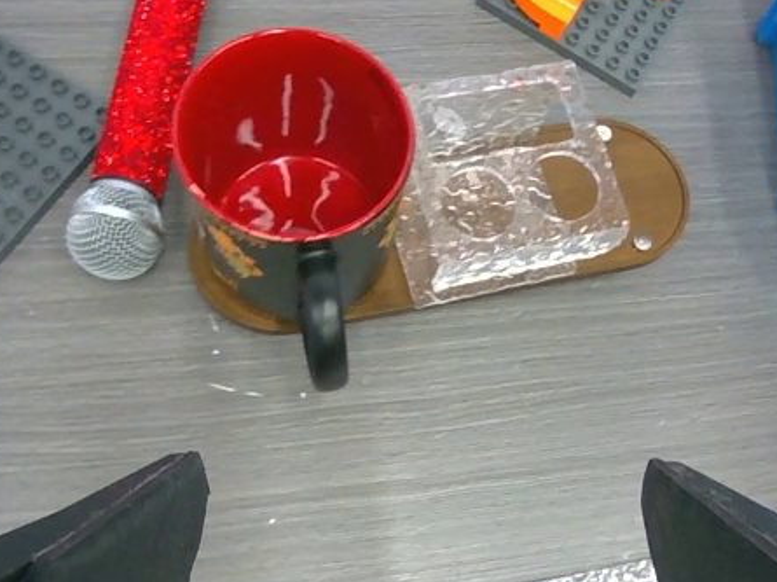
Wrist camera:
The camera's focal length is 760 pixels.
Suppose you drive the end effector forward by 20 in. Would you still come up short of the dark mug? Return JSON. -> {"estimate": false}
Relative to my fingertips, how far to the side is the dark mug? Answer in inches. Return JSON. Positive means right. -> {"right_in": -2.7}
